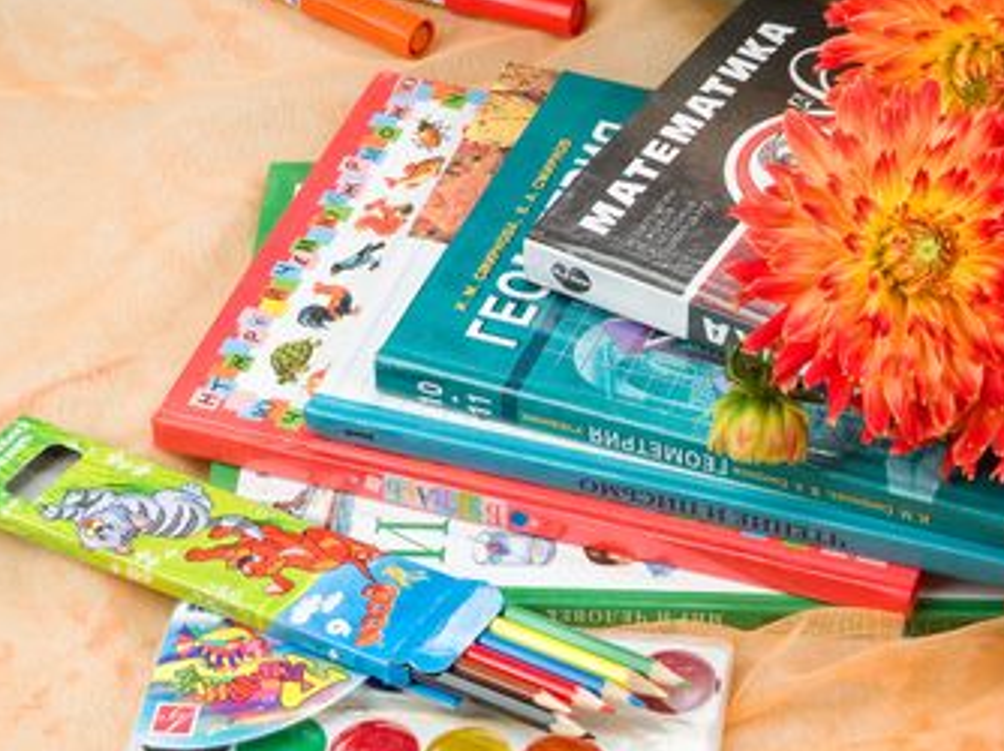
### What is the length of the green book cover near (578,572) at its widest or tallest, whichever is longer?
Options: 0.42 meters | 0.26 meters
0.26 meters

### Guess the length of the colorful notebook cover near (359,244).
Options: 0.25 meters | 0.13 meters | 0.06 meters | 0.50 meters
0.25 meters

